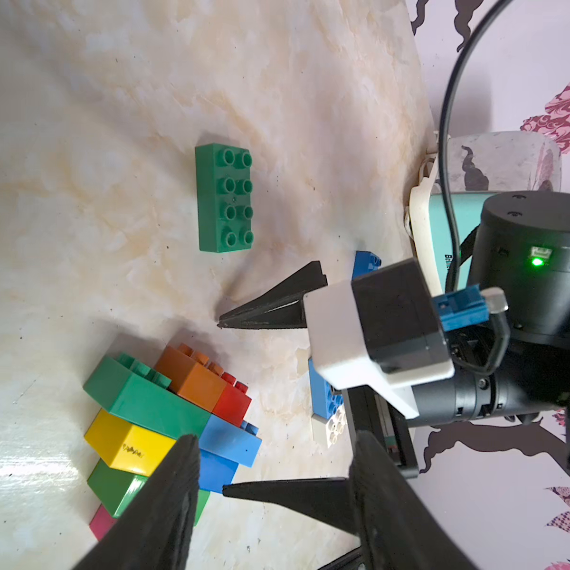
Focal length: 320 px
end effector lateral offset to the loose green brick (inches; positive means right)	-1.2
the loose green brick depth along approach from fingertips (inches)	5.4
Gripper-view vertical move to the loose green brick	up
